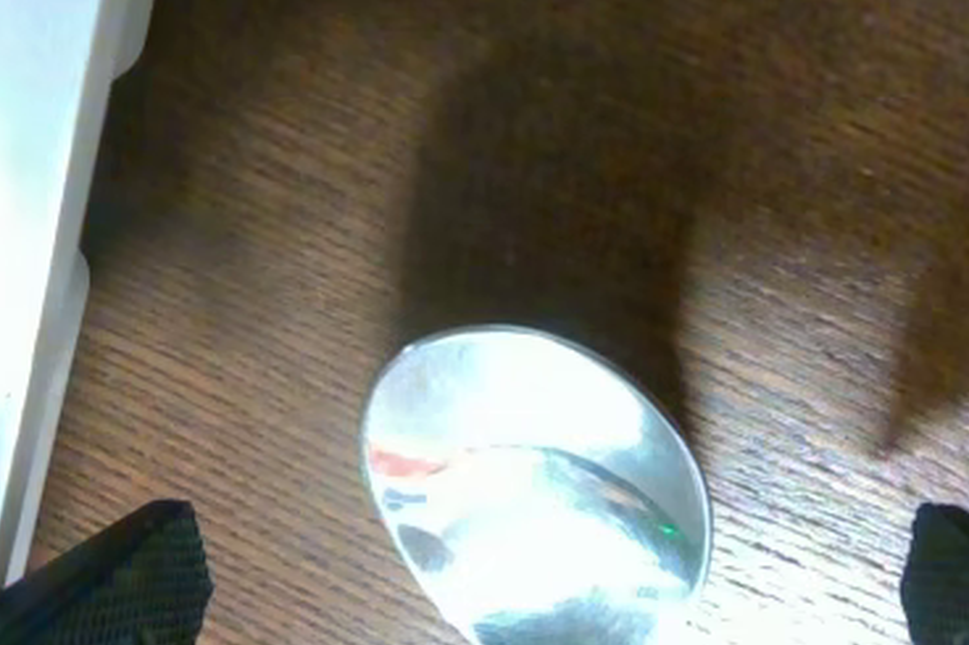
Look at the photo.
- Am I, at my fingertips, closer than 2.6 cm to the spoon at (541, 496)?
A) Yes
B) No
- A
